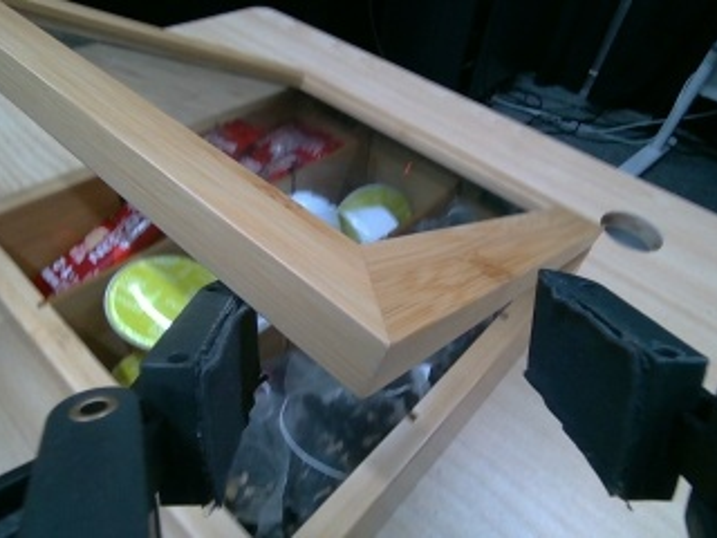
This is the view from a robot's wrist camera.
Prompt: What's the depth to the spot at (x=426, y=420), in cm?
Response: 16.8 centimetres

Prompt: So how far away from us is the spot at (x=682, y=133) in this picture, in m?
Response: 1.874 metres

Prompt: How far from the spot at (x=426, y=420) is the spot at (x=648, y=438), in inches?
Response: 4.1 inches

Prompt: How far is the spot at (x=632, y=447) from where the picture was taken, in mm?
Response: 70 millimetres

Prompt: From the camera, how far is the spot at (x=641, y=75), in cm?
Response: 192.5 centimetres

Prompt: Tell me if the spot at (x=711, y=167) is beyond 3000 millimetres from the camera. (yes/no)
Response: no

